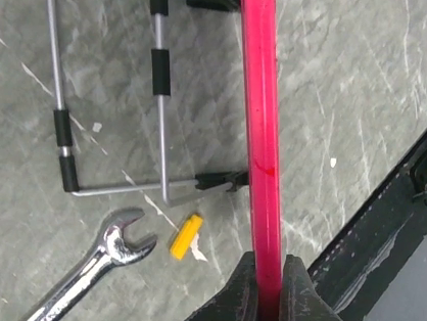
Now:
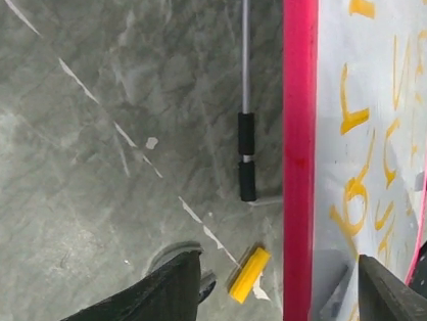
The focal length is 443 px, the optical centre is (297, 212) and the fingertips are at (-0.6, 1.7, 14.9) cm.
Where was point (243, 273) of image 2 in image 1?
[181, 235]
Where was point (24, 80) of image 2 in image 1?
out of view
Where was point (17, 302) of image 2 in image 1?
out of view
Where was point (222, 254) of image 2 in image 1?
[162, 219]
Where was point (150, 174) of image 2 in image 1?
[97, 151]
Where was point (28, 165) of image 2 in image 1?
[0, 141]
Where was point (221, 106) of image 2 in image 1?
[152, 100]
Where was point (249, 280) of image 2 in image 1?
[185, 241]
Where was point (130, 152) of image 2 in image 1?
[80, 134]
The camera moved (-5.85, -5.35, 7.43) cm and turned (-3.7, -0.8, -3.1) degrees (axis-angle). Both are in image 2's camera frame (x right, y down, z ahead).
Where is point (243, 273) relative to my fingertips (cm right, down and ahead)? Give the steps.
Same point in image 1: (181, 235)
Lens distortion: small
Without the rotation = (181, 235) rotated by (3.7, 0.8, 3.1) degrees = (187, 200)
Parallax in y = 200 - 273 = -73 px
Pixels from centre = 200 - 212 = -12 px
Depth = (focal length * move down - pixels from centre * move ahead) / parallax = (443 * (-5.35) - (-12) * 7.43) / (-73) = (-2370.05 - (-89.16)) / (-73) = -2280.89 / (-73) = 31.2 cm
Right of the camera = (x - centre x) * depth / focal length = (243 - 297) * 31.2 / 443 = -3.8 cm
Down from the camera = (y - centre y) * depth / focal length = (273 - 212) * 31.2 / 443 = 4.3 cm
Offset = (right, down, depth) - fingertips = (-3.8, 4.3, 31.2) - (-0.6, 1.7, 14.9) = (-3.2, 2.6, 16.3) cm
Between the fingers? no
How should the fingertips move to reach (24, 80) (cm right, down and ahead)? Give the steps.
Same point in image 1: out of view, so can't triangulate
Estimated depth: about 20.8 cm
Right of the camera: about -13.0 cm
Down from the camera: about -6.3 cm
Offset = (right, down, depth) - fingertips = (-13.0, -6.3, 20.8) - (-0.6, 1.7, 14.9) = (-12.4, -8.0, 5.9) cm
Between the fingers? no
